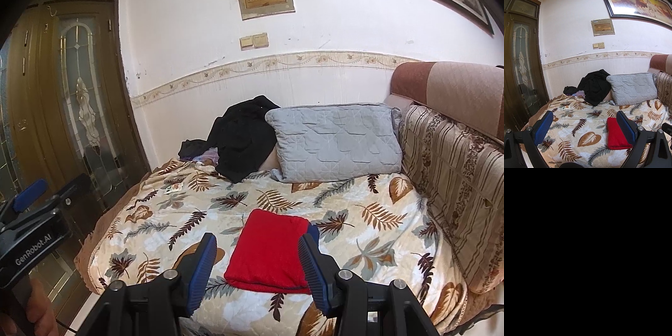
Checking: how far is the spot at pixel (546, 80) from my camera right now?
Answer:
140.3 cm.
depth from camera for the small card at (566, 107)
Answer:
83.7 cm.
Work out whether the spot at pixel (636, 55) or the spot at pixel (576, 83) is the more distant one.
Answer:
The spot at pixel (576, 83).
